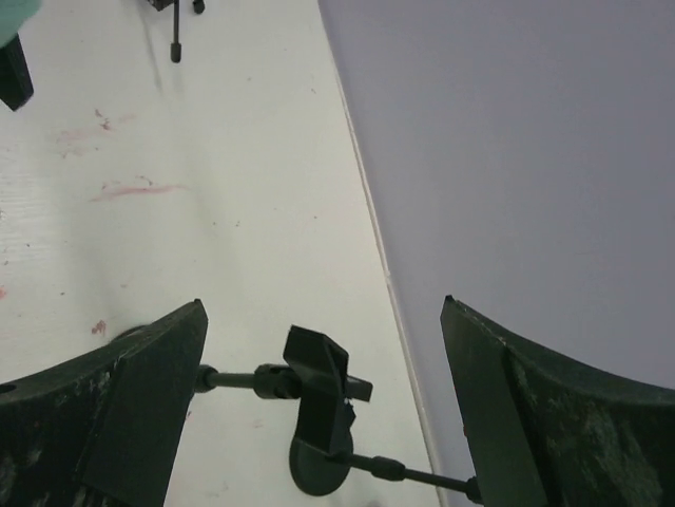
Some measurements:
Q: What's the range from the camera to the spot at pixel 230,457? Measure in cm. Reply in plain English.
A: About 49.9 cm.
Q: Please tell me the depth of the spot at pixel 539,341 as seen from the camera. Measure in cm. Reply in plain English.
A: It's about 60.9 cm away.
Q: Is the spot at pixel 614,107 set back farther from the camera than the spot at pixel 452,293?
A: no
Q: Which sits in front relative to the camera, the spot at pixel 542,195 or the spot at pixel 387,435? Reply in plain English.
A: The spot at pixel 542,195 is the nearer one.
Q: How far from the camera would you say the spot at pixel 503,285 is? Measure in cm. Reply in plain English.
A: That's 63.3 cm.
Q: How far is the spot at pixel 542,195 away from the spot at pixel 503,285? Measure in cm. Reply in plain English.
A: 14.5 cm
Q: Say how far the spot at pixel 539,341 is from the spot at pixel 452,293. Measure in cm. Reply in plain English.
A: Estimated: 15.1 cm.
